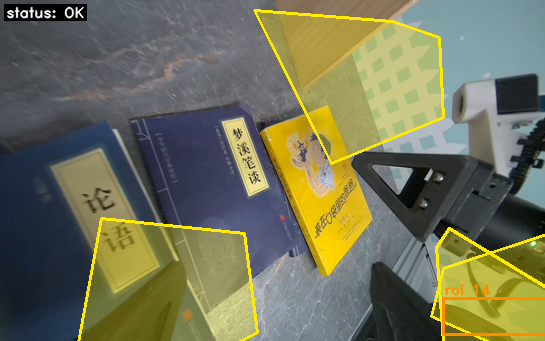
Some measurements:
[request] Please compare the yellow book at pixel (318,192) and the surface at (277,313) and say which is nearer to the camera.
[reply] the surface at (277,313)
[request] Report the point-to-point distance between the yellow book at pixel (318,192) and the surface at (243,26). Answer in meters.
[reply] about 0.28 m
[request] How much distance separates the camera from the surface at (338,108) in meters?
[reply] about 0.44 m
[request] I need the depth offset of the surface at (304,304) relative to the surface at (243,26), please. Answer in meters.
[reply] about -0.05 m
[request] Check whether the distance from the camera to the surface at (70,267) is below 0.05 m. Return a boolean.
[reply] false
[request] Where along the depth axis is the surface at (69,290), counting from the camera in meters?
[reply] about 0.12 m
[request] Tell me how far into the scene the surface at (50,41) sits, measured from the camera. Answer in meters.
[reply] about 0.16 m
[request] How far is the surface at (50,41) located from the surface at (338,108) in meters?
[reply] about 0.43 m
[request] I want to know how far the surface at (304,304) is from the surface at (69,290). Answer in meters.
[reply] about 0.24 m
